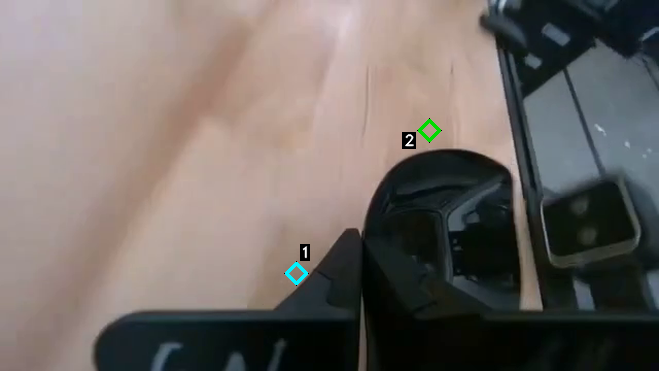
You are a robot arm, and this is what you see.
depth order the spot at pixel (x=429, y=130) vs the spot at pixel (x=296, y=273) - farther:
The spot at pixel (x=429, y=130).
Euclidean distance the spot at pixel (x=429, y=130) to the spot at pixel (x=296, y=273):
5.3 in.
